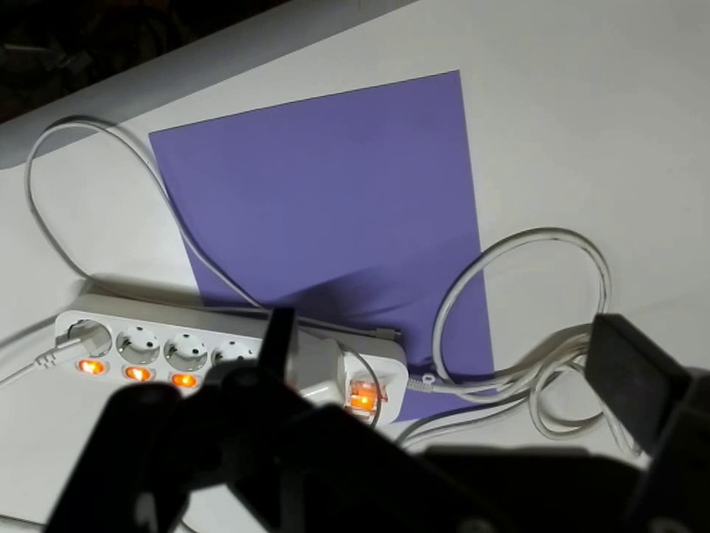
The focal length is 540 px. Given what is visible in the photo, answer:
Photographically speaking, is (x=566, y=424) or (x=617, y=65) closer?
(x=617, y=65)

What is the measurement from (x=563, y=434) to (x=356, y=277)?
0.873 feet

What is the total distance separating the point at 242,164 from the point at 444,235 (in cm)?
18.6

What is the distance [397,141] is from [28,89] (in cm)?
30.5

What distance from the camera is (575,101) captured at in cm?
44.2

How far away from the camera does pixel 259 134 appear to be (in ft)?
1.468

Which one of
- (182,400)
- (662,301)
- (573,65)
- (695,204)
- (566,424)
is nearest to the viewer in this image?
(182,400)

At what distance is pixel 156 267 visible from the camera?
19.36 inches

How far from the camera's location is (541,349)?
20.84 inches

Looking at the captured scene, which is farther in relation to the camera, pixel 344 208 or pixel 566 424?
pixel 566 424

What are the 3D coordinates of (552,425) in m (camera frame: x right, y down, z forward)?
(0.202, 0.162, 0.557)

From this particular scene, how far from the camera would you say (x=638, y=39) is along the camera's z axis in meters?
0.425

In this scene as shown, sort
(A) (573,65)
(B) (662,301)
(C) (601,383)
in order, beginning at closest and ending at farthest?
(C) (601,383), (A) (573,65), (B) (662,301)

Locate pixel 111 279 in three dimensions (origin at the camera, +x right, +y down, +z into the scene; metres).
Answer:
(-0.225, 0.012, 0.496)

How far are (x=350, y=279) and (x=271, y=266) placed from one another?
7.2cm

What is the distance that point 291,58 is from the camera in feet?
1.400

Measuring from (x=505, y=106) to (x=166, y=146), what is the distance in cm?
28.1

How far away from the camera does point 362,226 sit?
47.8 centimetres

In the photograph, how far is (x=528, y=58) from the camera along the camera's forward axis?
1.409 ft

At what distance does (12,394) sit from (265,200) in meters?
0.336

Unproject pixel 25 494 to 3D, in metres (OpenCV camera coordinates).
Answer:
(-0.364, 0.251, 0.592)

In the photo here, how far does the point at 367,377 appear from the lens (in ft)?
1.602

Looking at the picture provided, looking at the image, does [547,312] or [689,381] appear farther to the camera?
[547,312]
